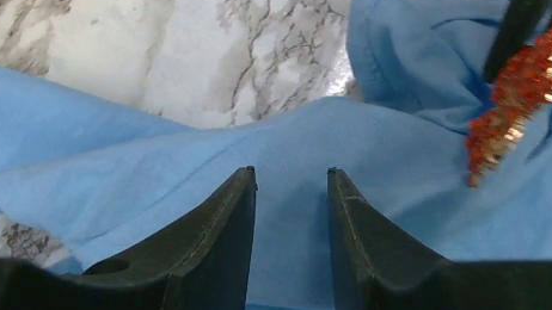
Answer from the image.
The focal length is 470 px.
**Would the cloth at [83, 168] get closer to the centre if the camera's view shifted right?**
no

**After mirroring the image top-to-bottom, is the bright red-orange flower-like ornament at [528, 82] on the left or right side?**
right

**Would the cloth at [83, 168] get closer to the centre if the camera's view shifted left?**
yes

